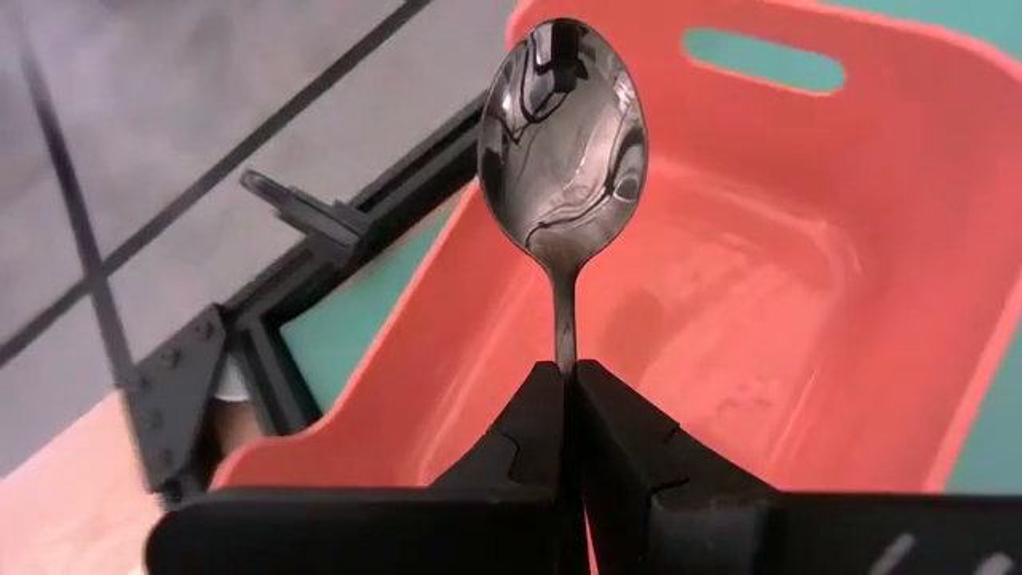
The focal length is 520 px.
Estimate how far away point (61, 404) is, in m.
1.485
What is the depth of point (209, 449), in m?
0.233
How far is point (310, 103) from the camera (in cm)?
154.2
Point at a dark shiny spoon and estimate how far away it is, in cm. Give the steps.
Location: (562, 136)
Edges: (480, 171), (628, 221)
Span in the image = sqrt((628 - 480)^2 + (221 - 171)^2) = 156 px
Actual span: about 3.6 cm
Distance from the camera = focal length * actual span / span in the image = 520 * 3.6 / 156 = 12.0 cm
